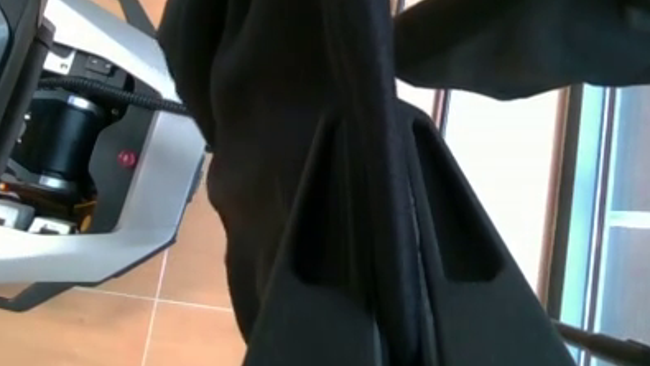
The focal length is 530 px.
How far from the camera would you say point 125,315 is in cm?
119.2

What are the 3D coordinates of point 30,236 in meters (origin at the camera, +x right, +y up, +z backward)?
(-0.509, -0.092, -0.934)

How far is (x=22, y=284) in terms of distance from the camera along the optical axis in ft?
3.214

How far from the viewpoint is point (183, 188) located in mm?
975

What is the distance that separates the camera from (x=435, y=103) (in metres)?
1.336

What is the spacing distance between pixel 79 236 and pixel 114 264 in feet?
0.254

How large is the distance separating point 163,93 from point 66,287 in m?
0.387

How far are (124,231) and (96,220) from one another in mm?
58

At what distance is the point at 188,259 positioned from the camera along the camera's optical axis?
1.213m

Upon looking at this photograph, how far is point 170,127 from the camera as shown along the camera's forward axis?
972mm

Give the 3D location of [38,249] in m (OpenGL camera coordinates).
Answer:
(-0.492, -0.114, -0.930)

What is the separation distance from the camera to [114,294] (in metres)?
1.188

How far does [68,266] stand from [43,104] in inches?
11.40

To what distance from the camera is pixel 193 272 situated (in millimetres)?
1215

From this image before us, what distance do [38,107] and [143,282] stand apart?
44.8 cm

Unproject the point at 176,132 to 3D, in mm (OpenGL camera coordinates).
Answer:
(-270, 93, -975)

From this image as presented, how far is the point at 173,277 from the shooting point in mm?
1208
